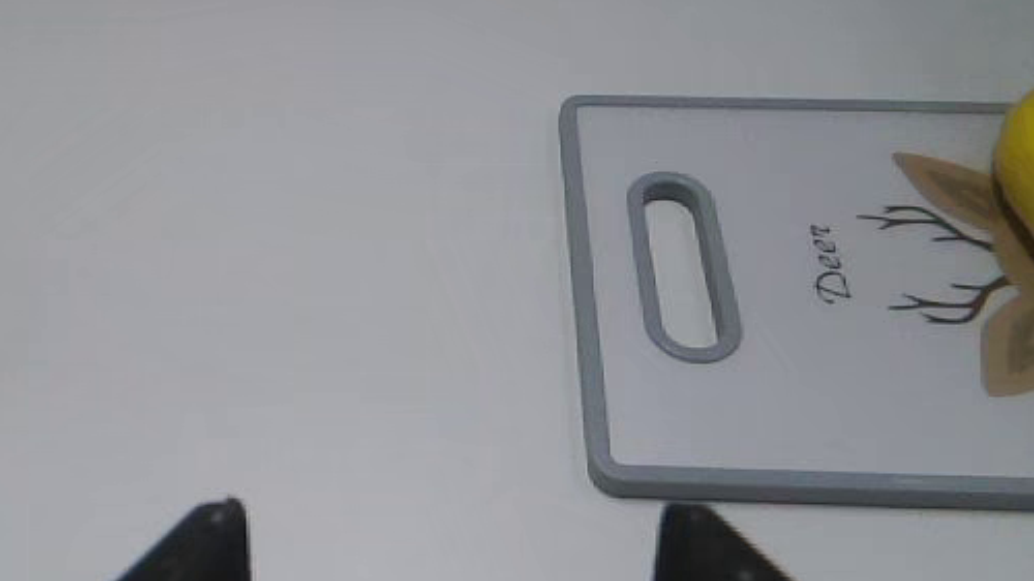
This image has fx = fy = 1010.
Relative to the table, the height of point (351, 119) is 0.0 centimeters.
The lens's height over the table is 33.6 centimeters.
